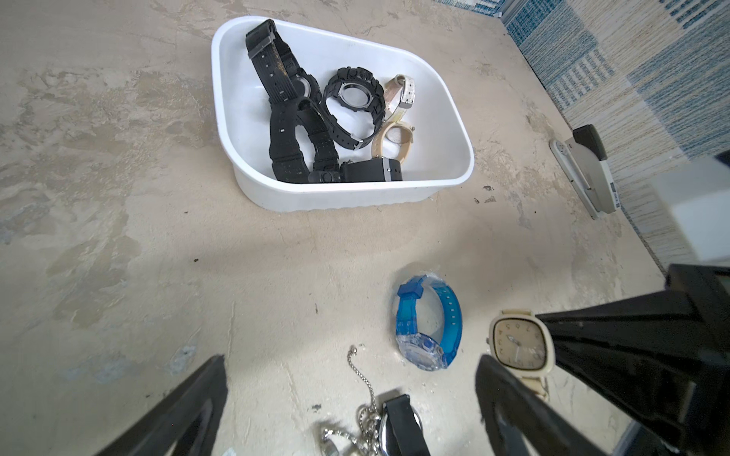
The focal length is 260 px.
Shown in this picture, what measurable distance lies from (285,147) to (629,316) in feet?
0.778

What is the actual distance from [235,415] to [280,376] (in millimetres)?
34

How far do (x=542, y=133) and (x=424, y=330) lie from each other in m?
0.457

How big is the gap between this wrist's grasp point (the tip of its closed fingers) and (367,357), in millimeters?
134

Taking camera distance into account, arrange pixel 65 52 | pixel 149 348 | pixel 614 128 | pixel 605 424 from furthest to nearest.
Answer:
pixel 614 128 → pixel 605 424 → pixel 65 52 → pixel 149 348

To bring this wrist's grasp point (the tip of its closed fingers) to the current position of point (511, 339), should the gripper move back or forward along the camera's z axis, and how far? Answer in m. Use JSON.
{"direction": "forward", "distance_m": 0.072}

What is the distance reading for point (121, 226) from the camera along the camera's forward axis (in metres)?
0.185

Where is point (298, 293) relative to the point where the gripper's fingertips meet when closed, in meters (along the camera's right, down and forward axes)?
(-0.046, 0.007, 0.118)

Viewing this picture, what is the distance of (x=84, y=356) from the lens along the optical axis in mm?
154

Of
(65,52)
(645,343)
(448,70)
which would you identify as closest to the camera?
(645,343)

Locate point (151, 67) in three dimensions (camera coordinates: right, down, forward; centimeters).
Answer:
(-18.8, -13.5, 23.8)

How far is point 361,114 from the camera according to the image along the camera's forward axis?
31.4 cm

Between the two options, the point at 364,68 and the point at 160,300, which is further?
the point at 364,68

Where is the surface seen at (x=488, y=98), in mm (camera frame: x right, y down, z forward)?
(245, -206, 457)

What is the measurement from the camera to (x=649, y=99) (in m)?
0.473

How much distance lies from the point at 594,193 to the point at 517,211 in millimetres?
192

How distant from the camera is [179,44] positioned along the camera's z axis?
10.20 inches

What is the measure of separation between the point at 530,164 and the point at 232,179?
458mm

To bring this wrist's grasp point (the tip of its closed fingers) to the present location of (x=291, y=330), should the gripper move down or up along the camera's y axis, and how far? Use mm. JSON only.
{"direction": "down", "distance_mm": 31}

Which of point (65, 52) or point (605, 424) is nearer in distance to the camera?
point (65, 52)

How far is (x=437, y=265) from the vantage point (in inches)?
10.97

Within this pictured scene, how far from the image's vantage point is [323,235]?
0.241 meters

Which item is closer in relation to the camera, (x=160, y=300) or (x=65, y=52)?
(x=160, y=300)

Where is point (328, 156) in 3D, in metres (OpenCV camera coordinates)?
(-0.024, -0.059, 0.249)

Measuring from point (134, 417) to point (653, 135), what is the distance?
2.661ft

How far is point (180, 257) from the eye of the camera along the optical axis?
0.191 meters

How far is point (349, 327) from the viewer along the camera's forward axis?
0.719ft
